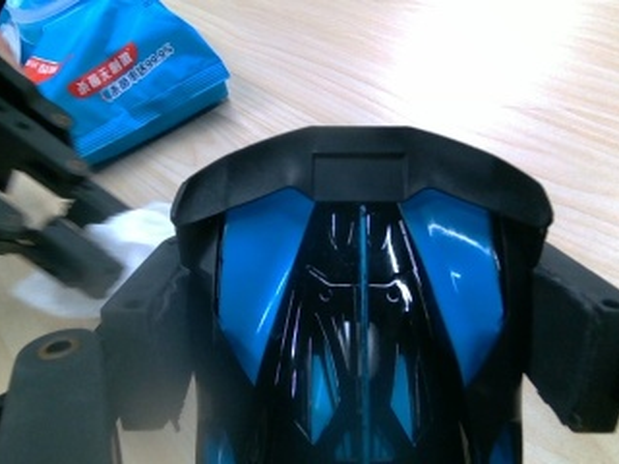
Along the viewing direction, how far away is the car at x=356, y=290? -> 7.5 cm
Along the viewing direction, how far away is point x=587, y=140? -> 24.0 cm
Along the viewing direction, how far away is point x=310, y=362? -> 7.5 cm
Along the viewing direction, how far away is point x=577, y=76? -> 28.1 cm
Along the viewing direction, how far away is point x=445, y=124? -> 26.1 cm
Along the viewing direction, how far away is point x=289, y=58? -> 33.3 cm
